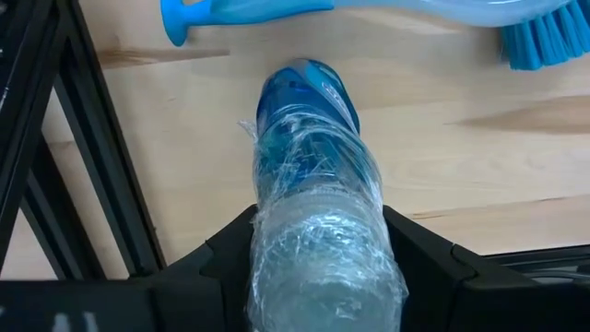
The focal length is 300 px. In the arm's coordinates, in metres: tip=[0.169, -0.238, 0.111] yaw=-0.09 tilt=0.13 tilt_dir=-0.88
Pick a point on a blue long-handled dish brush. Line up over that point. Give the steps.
Blue long-handled dish brush: at (548, 41)
Where the gripper would land: (297, 128)
Gap right in the image ≈ 0.137 m
Gap up in the image ≈ 0.058 m
Image right, in the arm's axes = (cos(yaw), sin(yaw)) = (cos(-0.09), sin(-0.09)) = (0.996, -0.090)
Image up, in the arm's axes = (-sin(yaw), cos(yaw)) = (0.090, 0.996)
Move = gap right * image right + gap up * image up = 0.137 * (0.996, -0.090) + 0.058 * (0.090, 0.996) = (0.142, 0.045) m
New position = tip + move = (0.169, -0.238) + (0.142, 0.045) = (0.311, -0.193) m
Length of the move = sqrt(0.142^2 + 0.045^2) = 0.149 m
Lined up before moving (within 0.02 m)? 0.149 >= 0.02, so no
